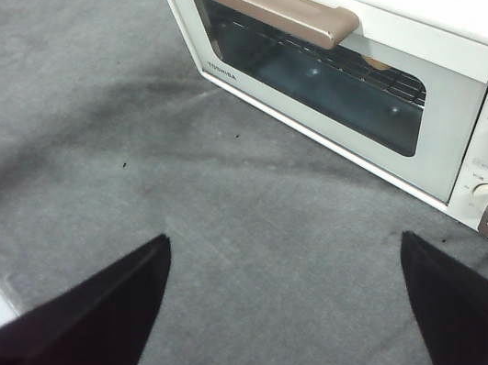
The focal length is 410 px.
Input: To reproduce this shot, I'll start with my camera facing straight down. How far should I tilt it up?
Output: roughly 34°
